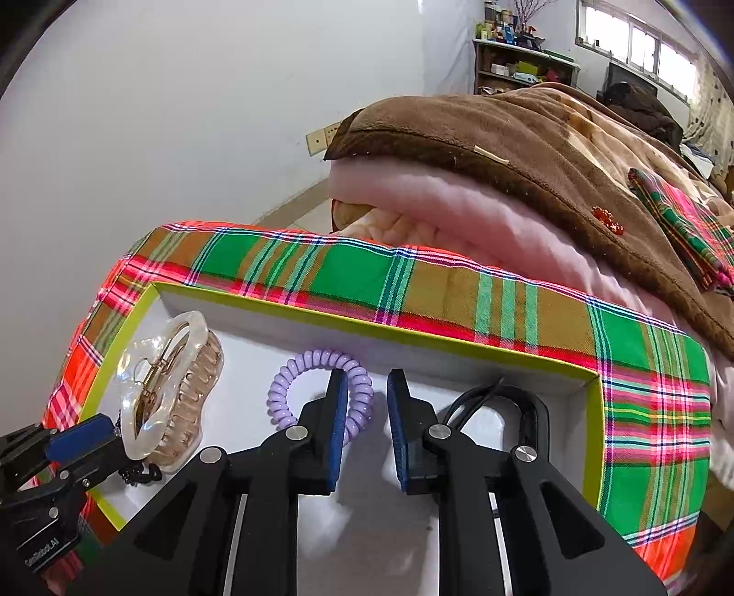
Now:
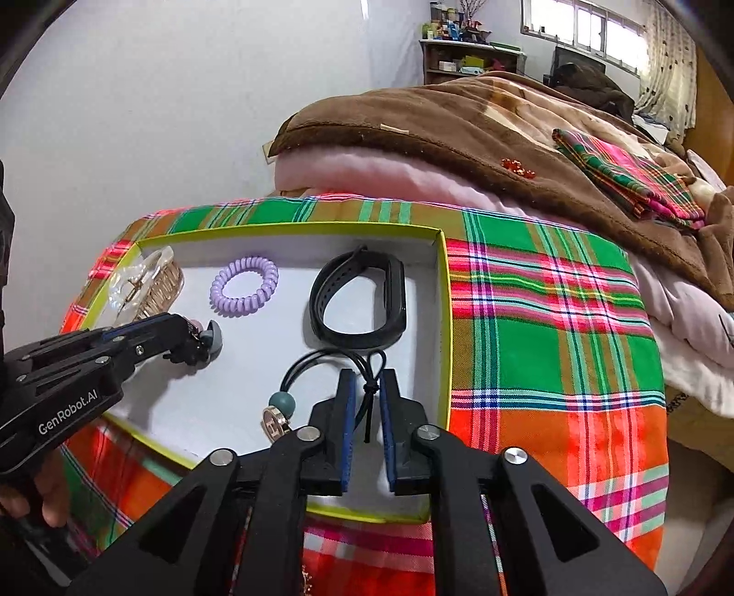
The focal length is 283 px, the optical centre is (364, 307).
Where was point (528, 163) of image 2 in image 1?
[615, 213]
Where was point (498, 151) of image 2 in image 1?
[589, 194]
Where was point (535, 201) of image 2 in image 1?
[631, 272]
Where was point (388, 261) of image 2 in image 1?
[531, 403]
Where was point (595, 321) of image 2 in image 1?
[677, 450]
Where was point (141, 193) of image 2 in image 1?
[170, 178]
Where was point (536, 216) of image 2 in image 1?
[629, 289]
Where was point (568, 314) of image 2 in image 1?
[661, 446]
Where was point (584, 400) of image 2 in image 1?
[649, 533]
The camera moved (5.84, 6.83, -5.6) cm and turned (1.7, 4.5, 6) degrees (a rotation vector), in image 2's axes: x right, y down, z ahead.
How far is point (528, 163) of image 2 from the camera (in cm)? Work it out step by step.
Match in image 1: (615, 213)
Lens distortion: too large to triangulate
Depth ≈ 34.6 cm
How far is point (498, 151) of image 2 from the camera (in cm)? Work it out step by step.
Match in image 1: (589, 194)
Lens distortion: too large to triangulate
Depth ≈ 35.3 cm
